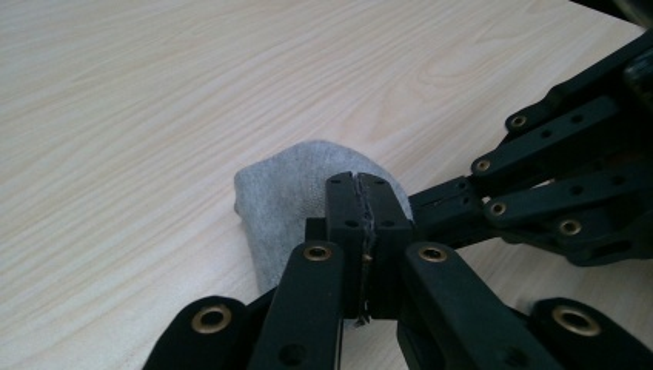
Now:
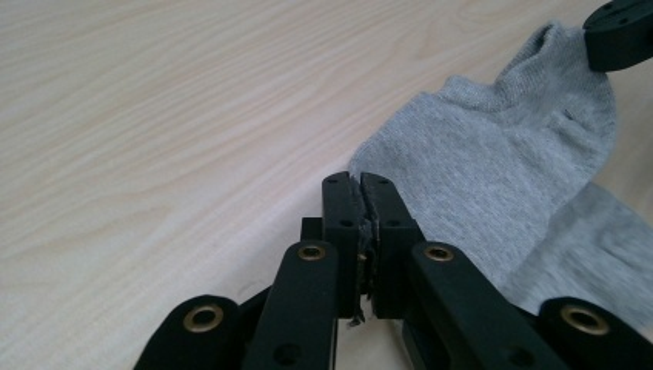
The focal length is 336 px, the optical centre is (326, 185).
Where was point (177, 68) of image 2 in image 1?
[86, 174]
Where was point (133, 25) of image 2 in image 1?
[44, 118]
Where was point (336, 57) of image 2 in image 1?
[275, 146]
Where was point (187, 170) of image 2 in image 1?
[73, 326]
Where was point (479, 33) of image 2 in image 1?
[444, 100]
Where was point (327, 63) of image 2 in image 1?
[264, 155]
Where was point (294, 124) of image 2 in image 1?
[217, 245]
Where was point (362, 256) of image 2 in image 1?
on the gripper
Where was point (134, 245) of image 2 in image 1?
out of view
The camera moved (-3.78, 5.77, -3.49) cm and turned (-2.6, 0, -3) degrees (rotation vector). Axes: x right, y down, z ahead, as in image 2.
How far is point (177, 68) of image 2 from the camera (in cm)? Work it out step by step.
Same point in image 1: (86, 174)
Lens distortion: small
With the camera's turn undone = (86, 174) rotated by (2.6, 0, 3) degrees = (86, 146)
Disparity in x = 86 - 177 = -91 px
Pixels from centre = 86 - 326 = -240 px
Depth = (focal length * move right - pixels from centre * move ahead) / disparity = (336 * (-3.78) - (-240) * (-3.49)) / (-91) = (-1270.08 - 837.6) / (-91) = -2107.68 / (-91) = 23.2 cm
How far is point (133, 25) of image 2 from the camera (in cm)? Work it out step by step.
Same point in image 1: (44, 118)
Lens distortion: small
With the camera's turn undone = (44, 118) rotated by (2.6, 0, 3) degrees = (45, 87)
Disparity in x = 45 - 133 = -88 px
Pixels from centre = 45 - 326 = -281 px
Depth = (focal length * move right - pixels from centre * move ahead) / disparity = (336 * (-3.78) - (-281) * (-3.49)) / (-88) = (-1270.08 - 980.69) / (-88) = -2250.77 / (-88) = 25.6 cm
